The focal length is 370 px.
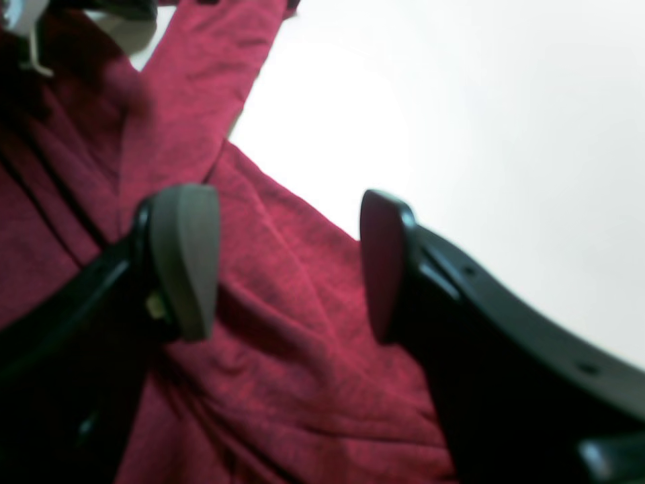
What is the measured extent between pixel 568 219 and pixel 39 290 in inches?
12.60

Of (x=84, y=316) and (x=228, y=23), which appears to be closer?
(x=84, y=316)

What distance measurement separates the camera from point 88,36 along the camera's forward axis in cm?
23.6

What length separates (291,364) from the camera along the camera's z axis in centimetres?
18.6

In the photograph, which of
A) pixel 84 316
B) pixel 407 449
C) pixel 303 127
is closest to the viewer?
pixel 84 316

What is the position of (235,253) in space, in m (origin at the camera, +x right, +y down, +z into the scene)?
(-0.049, 0.007, 0.201)

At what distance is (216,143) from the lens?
22.4 centimetres

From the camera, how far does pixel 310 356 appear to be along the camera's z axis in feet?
0.61

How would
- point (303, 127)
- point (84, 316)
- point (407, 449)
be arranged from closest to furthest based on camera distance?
point (84, 316)
point (407, 449)
point (303, 127)

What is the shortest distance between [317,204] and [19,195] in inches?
6.84

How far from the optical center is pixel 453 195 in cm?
24.9

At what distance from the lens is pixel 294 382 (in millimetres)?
183

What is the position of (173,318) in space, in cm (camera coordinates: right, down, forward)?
(-3.5, 1.8, 8.4)

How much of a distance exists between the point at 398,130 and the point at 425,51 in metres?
0.08

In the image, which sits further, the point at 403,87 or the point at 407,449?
the point at 403,87

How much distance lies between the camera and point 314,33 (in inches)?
11.16

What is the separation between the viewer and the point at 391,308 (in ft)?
0.29

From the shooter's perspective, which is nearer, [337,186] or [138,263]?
[138,263]

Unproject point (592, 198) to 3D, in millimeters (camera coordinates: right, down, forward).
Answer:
(182, -29, 267)

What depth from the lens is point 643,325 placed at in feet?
0.78

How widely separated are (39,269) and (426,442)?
216mm

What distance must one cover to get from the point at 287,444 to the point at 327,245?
4.12 inches

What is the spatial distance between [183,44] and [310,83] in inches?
3.69
